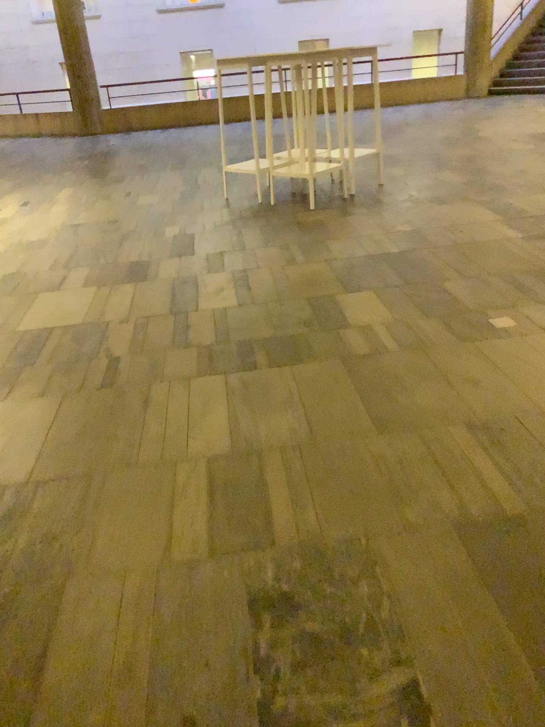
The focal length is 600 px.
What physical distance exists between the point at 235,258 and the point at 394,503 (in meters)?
2.57

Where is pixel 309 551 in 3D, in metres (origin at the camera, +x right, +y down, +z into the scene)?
(0.10, 0.52, 1.59)

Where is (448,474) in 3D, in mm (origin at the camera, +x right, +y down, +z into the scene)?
(538, 360, 1824)

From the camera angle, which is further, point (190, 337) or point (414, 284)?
point (414, 284)

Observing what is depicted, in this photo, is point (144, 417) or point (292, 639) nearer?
point (292, 639)

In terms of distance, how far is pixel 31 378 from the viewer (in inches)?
105

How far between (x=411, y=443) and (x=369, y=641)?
2.57ft

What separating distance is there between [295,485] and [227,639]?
56 cm

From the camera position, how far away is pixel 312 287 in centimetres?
340

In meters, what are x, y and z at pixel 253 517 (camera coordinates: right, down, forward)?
(-0.05, 0.46, 1.73)

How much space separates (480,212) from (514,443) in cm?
300

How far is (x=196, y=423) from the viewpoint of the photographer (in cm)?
222

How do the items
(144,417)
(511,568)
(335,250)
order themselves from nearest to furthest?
1. (511,568)
2. (144,417)
3. (335,250)

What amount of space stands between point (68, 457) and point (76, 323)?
1.28 meters

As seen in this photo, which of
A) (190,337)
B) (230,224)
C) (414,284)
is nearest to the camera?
(190,337)

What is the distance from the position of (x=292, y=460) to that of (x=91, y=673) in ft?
2.85

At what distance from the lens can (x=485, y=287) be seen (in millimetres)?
3189

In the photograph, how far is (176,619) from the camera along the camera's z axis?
4.69 feet

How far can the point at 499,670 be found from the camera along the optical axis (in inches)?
49.0

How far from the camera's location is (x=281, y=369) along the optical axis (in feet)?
8.32

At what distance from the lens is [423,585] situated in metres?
1.46

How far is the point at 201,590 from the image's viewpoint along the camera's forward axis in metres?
1.50

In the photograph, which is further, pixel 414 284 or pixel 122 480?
pixel 414 284
